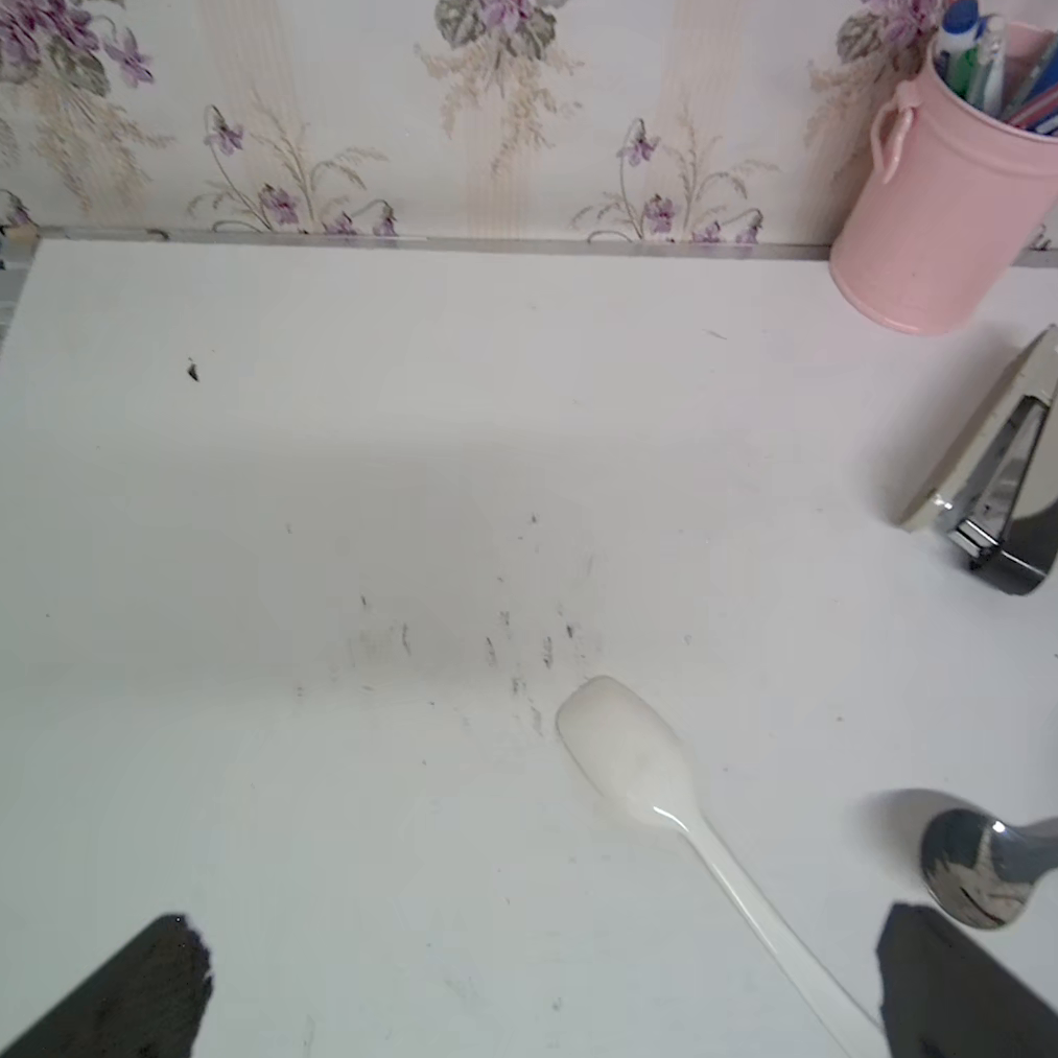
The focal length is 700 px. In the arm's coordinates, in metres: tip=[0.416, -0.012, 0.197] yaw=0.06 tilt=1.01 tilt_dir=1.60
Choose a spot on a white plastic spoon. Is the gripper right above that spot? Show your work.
White plastic spoon: at (626, 748)
Spot straight below the gripper: (524, 974)
Gap right in the picture ≈ 0.042 m
Gap up in the picture ≈ 0.077 m
Picture right, in the arm's axes = (cos(yaw), sin(yaw)) = (cos(0.06), sin(0.06)) = (0.998, 0.060)
Picture up, in the arm's axes = (-sin(yaw), cos(yaw)) = (-0.060, 0.998)
Move = gap right × picture right + gap up × picture up = 0.042 × (0.998, 0.060) + 0.077 × (-0.060, 0.998) = (0.037, 0.079) m
Goal = tip + move = (0.416, -0.012) + (0.037, 0.079) = (0.453, 0.067) m
Length of the move = √(0.037² + 0.079²) = 0.087 m
Lined up (within 0.02 m)? 0.087 ≥ 0.02, so no
